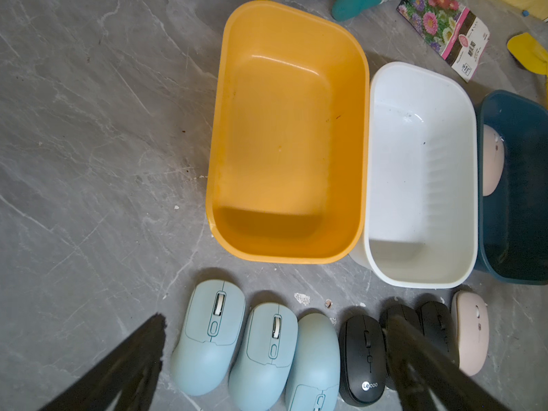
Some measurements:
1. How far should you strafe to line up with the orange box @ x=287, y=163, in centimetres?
Right 1.9 cm.
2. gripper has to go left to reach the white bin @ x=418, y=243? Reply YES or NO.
NO.
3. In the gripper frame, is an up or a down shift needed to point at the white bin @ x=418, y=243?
Down.
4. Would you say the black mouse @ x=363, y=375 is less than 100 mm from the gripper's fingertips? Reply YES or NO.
NO.
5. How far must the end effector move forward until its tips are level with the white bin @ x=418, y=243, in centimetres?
About 20.9 cm.
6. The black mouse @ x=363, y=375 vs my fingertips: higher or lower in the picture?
Lower.
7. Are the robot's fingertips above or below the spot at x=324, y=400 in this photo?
Above.
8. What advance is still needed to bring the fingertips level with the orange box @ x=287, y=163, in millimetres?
About 217 mm.
